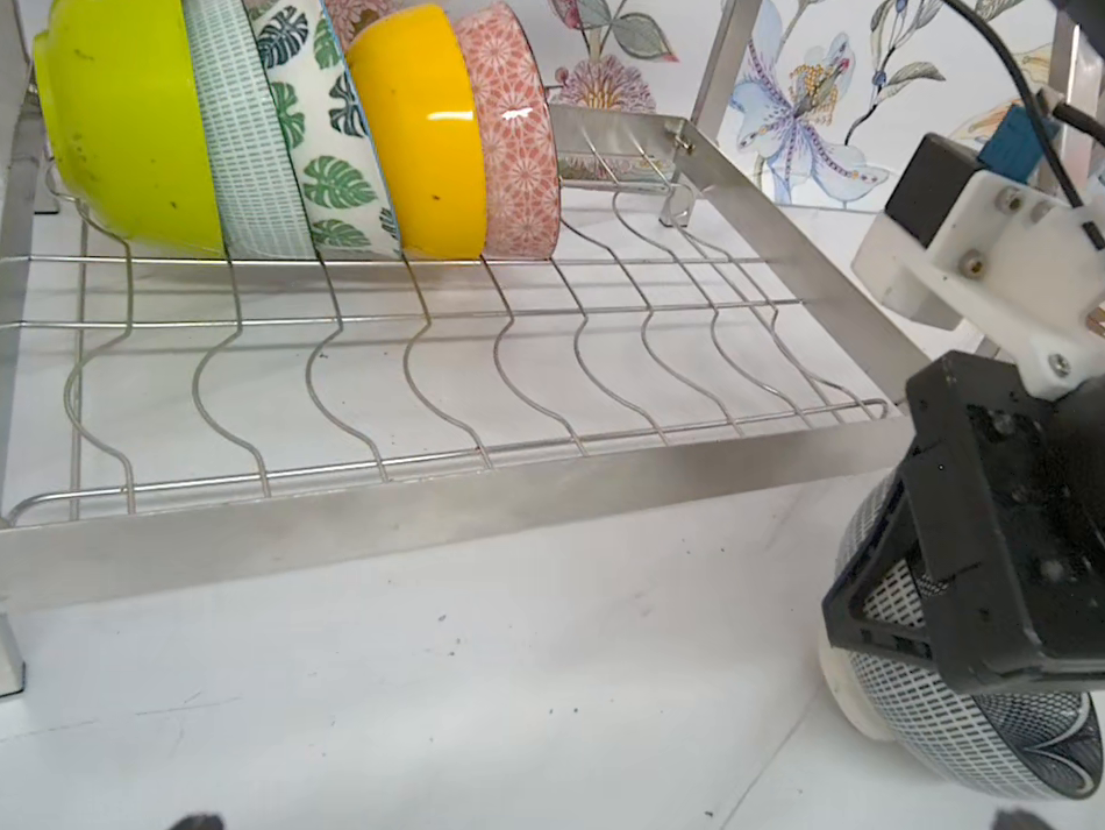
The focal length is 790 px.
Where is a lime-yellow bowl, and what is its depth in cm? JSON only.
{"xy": [113, 62], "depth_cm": 28.0}
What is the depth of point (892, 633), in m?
0.227
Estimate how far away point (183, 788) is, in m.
0.225
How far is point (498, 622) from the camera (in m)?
0.291
